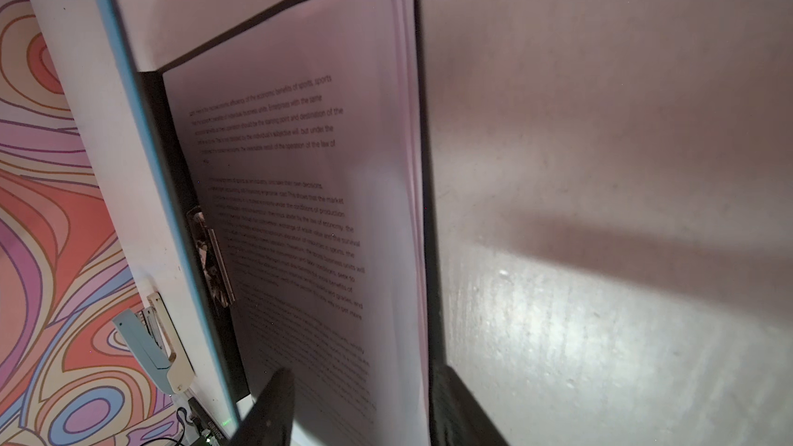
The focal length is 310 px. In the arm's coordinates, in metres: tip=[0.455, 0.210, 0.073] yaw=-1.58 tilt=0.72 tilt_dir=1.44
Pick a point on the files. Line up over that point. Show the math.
Files: pixel (297, 217)
Going straight down, the gripper lands at: (439, 293)
Gap right in the image ≈ -0.087 m
Gap up in the image ≈ 0.009 m
Image right, in the arm's axes = (cos(yaw), sin(yaw)) = (cos(-1.58), sin(-1.58)) = (-0.009, -1.000)
Image up, in the arm's axes = (-sin(yaw), cos(yaw)) = (1.000, -0.009)
Move = gap right × image right + gap up × image up = -0.087 × (-0.009, -1.000) + 0.009 × (1.000, -0.009) = (0.010, 0.087) m
Target = tip + move = (0.455, 0.210) + (0.010, 0.087) = (0.465, 0.297) m
Length of the move = √(0.010² + 0.087²) = 0.088 m
Already lined up (within 0.02 m)? 0.088 ≥ 0.02, so no
